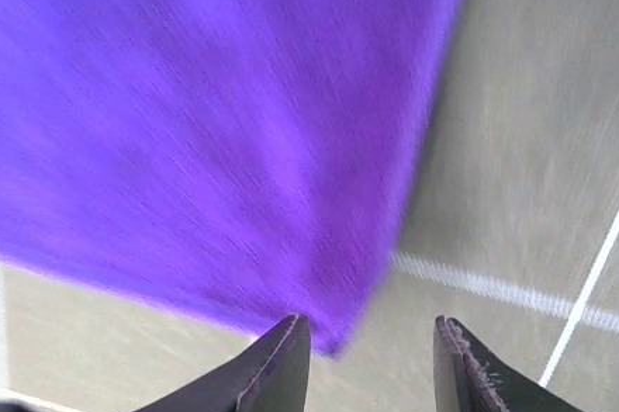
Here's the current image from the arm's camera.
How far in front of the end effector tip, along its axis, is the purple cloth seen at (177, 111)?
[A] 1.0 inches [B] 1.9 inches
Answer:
B
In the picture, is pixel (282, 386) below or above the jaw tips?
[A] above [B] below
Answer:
B
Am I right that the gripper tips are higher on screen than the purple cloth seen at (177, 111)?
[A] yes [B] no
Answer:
B
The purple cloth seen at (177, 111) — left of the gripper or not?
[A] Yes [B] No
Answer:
A
